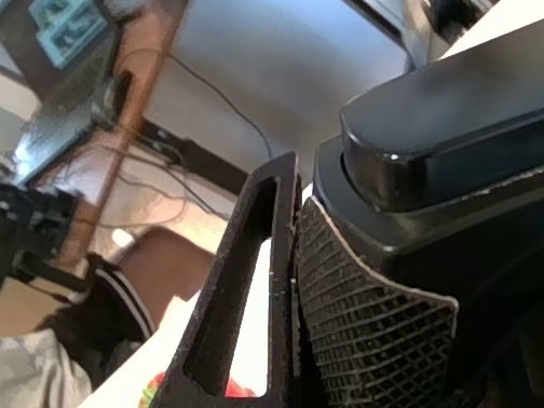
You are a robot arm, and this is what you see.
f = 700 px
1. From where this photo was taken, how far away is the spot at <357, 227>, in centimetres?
7.4 centimetres
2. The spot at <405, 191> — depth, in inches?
2.8 inches
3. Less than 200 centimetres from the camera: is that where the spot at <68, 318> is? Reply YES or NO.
YES
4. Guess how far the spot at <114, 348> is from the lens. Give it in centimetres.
134.2 centimetres
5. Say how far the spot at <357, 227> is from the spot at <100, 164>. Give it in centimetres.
110.0 centimetres
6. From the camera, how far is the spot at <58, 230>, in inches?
44.3 inches
